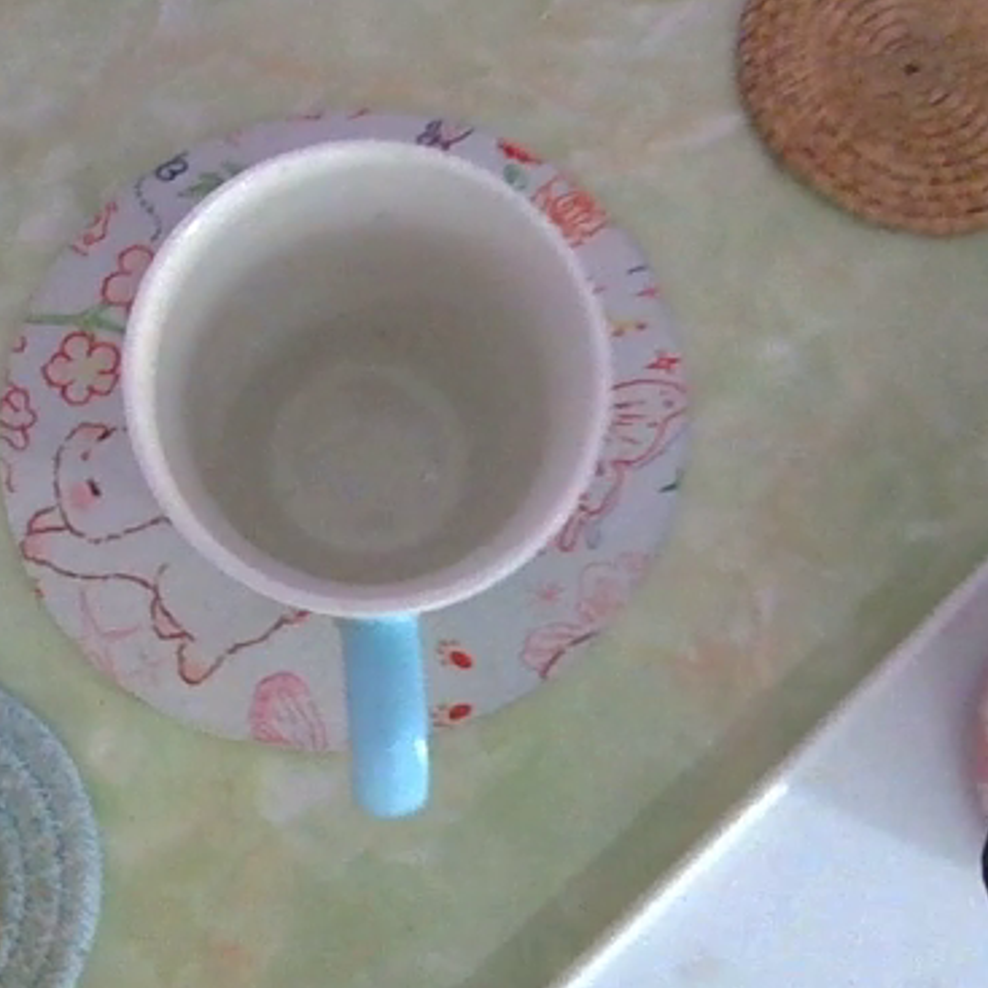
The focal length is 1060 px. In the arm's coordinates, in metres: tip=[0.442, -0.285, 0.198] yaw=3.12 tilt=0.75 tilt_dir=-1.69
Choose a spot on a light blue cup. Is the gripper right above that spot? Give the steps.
Light blue cup: at (367, 378)
Where the gripper would land: (430, 709)
Error right in the image ≈ -0.014 m
Error up in the image ≈ 0.083 m
Image right, in the arm's axes = (cos(yaw), sin(yaw)) = (cos(3.12), sin(3.12)) = (-1.000, 0.022)
Image up, in the arm's axes = (-sin(yaw), cos(yaw)) = (-0.022, -1.000)
Move = error right × image right + error up × image up = -0.014 × (-1.000, 0.022) + 0.083 × (-0.022, -1.000) = (0.012, -0.083) m
New position = tip + move = (0.442, -0.285) + (0.012, -0.083) = (0.454, -0.368) m
Length of the move = √(0.012² + (-0.083)²) = 0.084 m
Lined up (within 0.02 m)? 0.084 ≥ 0.02, so no
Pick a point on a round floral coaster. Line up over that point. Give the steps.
Round floral coaster: at (601, 553)
Where the gripper would land: (430, 709)
Error right in the image ≈ 0.049 m
Error up in the image ≈ 0.037 m
Image right, in the arm's axes = (cos(yaw), sin(yaw)) = (cos(3.12), sin(3.12)) = (-1.000, 0.022)
Image up, in the arm's axes = (-sin(yaw), cos(yaw)) = (-0.022, -1.000)
Move = error right × image right + error up × image up = 0.049 × (-1.000, 0.022) + 0.037 × (-0.022, -1.000) = (-0.050, -0.036) m
New position = tip + move = (0.442, -0.285) + (-0.050, -0.036) = (0.392, -0.321) m
Length of the move = √((-0.050)² + (-0.036)²) = 0.062 m
Lined up before the move (within 0.02 m)? 0.062 ≥ 0.02, so no
